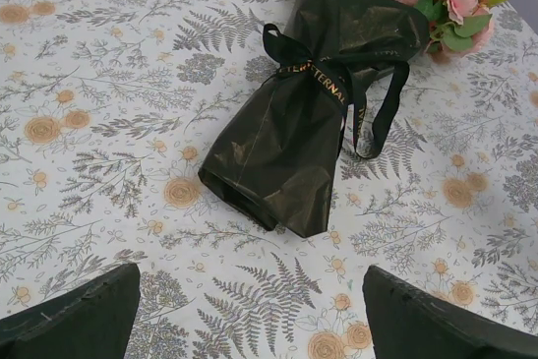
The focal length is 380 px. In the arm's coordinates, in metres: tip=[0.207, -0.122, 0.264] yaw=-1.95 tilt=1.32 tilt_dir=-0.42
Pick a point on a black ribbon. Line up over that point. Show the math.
Black ribbon: pixel (332, 72)
Going straight down, the gripper lands at: (209, 354)
Gap right in the image ≈ 0.123 m
Gap up in the image ≈ 0.311 m
Image right, in the arm's axes = (cos(yaw), sin(yaw)) = (cos(-1.95), sin(-1.95)) = (-0.370, -0.929)
Image up, in the arm's axes = (-sin(yaw), cos(yaw)) = (0.929, -0.370)
Move = gap right * image right + gap up * image up = 0.123 * (-0.370, -0.929) + 0.311 * (0.929, -0.370) = (0.243, -0.229) m
New position = tip + move = (0.207, -0.122) + (0.243, -0.229) = (0.450, -0.351) m
Length of the move = sqrt(0.243^2 + (-0.229)^2) = 0.334 m
Already lined up (within 0.02 m)? 0.334 >= 0.02, so no
